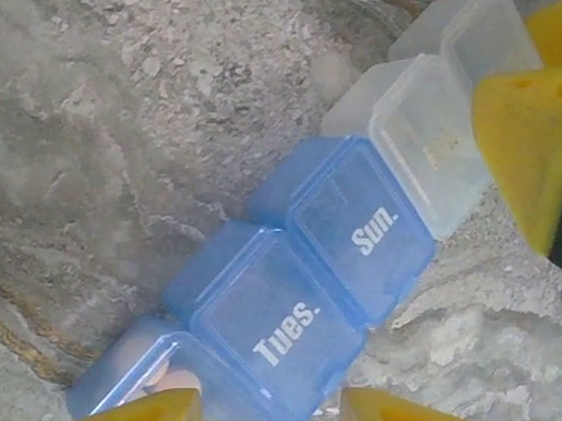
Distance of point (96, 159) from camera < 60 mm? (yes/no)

no

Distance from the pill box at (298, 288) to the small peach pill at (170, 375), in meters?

Somewhere around 0.032 m.

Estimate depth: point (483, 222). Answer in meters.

Maybe 0.188 m.

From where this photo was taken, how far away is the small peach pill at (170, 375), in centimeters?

Somewhere near 11.0 cm.

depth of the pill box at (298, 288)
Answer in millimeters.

Approximately 125 mm.

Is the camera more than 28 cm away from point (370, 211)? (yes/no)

no

